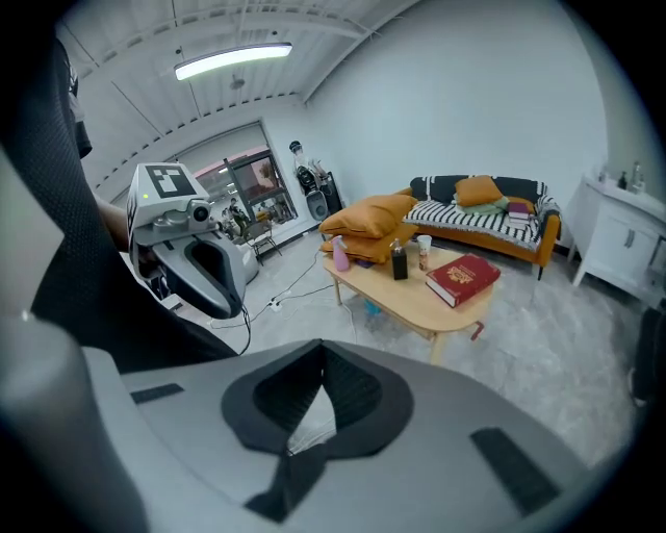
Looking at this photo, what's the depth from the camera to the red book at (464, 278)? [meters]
~0.48 m
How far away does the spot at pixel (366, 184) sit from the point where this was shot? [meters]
~2.59 m
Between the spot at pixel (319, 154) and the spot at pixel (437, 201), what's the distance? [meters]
~2.65 m
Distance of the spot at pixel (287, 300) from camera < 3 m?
yep
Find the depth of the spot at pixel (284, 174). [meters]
~2.83 m
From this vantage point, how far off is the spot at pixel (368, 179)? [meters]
~2.49 m
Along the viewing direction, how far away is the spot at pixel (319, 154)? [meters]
~3.03 m
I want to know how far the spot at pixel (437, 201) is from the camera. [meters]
~1.59 m
